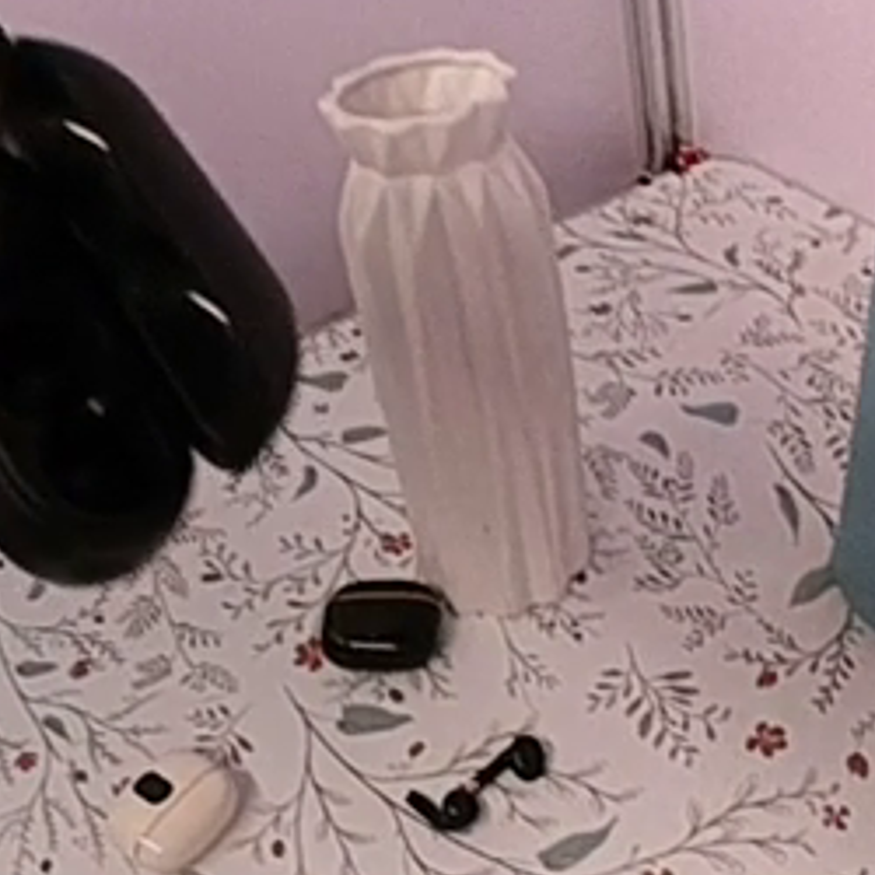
Prompt: Width of the white vase near (446, 208) please.
Response: 7.6 centimeters

